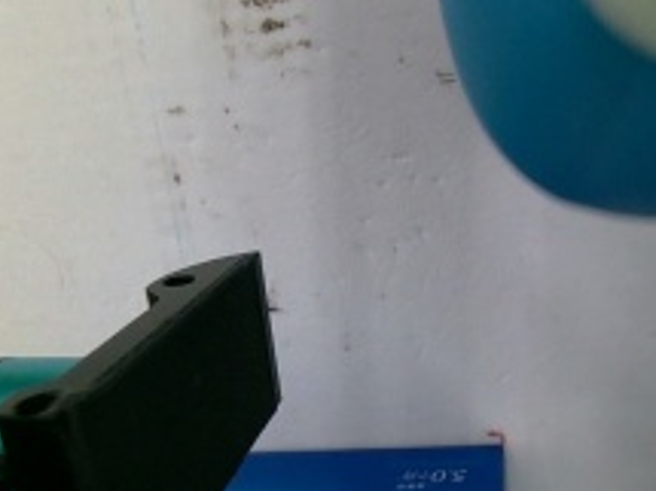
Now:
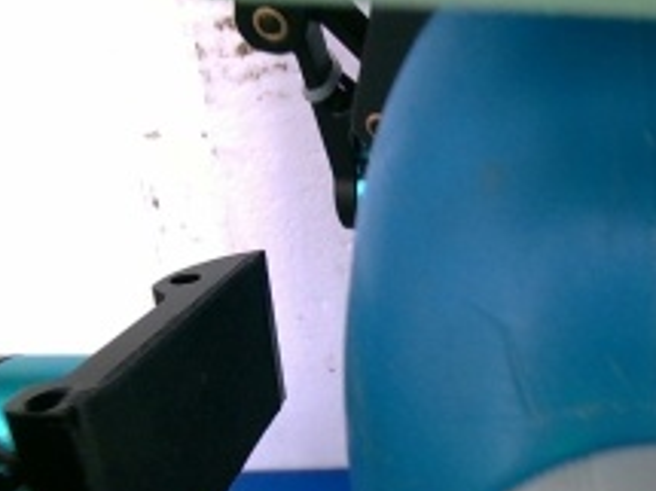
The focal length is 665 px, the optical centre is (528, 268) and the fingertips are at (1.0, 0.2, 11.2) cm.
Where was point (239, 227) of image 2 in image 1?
[260, 203]
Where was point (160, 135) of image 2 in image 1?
[182, 111]
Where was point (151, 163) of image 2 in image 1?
[172, 137]
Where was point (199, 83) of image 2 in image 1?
[224, 59]
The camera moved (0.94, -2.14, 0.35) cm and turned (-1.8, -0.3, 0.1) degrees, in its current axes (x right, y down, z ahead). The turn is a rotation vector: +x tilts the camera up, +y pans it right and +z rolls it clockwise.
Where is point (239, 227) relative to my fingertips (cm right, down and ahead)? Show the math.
In image 1: (260, 203)
Lens distortion: small
Corrected for the turn = (260, 203) rotated by (1.8, 0.3, -0.1) degrees = (263, 182)
Shift in y = 182 - 227 = -45 px
Pixels from centre = 182 - 268 = -86 px
Depth = (focal length * move down - pixels from centre * move ahead) / shift = (665 * (-2.14) - (-86) * 0.35) / (-45) = (-1423.1 - (-30.1)) / (-45) = -1393 / (-45) = 31.0 cm
Right of the camera = (x - centre x) * depth / focal length = (239 - 528) * 31.0 / 665 = -13.5 cm
Down from the camera = (y - centre y) * depth / focal length = (227 - 268) * 31.0 / 665 = -1.9 cm
From the fingertips = (right, down, depth) - fingertips = (-13.5, -1.9, 31.0) - (1.0, 0.2, 11.2) = (-14.5, -2.1, 19.8) cm
Between the fingers? no
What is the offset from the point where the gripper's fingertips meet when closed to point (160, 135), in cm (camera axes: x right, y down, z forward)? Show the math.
In image 1: (182, 111)
Lens distortion: small
Corrected for the turn = (182, 111) rotated by (1.8, 0.3, -0.1) degrees = (183, 90)
Shift in y = 90 - 135 = -45 px
Pixels from centre = 90 - 268 = -178 px
Depth = (focal length * move down - pixels from centre * move ahead) / shift = (665 * (-2.14) - (-178) * 0.35) / (-45) = (-1423.1 - (-62.3)) / (-45) = -1360.8 / (-45) = 30.2 cm
Right of the camera ≈ -16.9 cm
Down from the camera ≈ -6.1 cm
From the fingertips = (right, down, depth) - fingertips = (-16.9, -6.1, 30.2) - (1.0, 0.2, 11.2) = (-17.9, -6.3, 19.0) cm
Between the fingers? no
